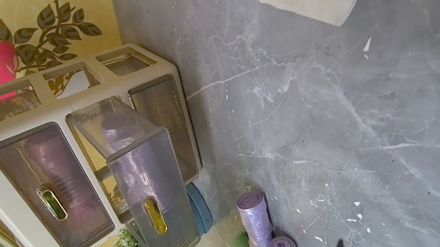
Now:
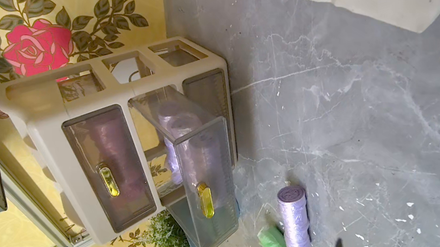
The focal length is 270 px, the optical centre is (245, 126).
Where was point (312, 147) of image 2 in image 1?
[264, 150]
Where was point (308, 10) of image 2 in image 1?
[240, 8]
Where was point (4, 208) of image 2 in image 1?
out of view
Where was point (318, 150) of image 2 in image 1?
[269, 153]
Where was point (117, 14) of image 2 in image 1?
[65, 24]
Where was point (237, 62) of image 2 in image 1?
[186, 67]
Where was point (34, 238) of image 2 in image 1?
out of view
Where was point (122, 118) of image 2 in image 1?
[61, 135]
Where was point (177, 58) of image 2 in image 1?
[130, 66]
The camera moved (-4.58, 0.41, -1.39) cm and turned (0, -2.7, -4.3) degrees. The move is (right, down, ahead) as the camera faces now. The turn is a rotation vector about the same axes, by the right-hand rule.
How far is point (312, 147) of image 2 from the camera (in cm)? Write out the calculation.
In image 1: (264, 150)
Lens distortion: small
Corrected for the turn = (264, 150) rotated by (0, 2.7, 4.3) degrees = (275, 152)
Shift in x = 275 − 312 = -37 px
Pixels from centre = 275 − 245 = 30 px
Depth = (focal length × move right − pixels from centre × move ahead) ÷ shift = (270 × (-4.58) − 30 × (-1.39)) ÷ (-37) = (-1236.6 − (-41.7)) ÷ (-37) = -1194.9 ÷ (-37) = 32.3 cm
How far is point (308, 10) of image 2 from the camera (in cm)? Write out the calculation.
In image 1: (240, 8)
Lens distortion: small, but non-square pixels can throw off triangulation
Depth ≈ 25.7 cm
